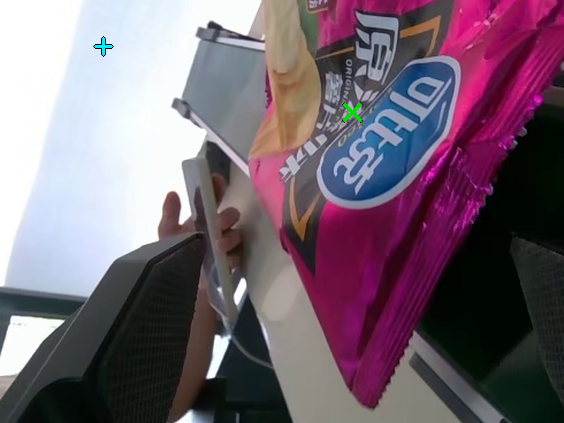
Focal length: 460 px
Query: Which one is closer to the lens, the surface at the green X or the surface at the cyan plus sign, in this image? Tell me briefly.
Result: That's the surface at the green X.
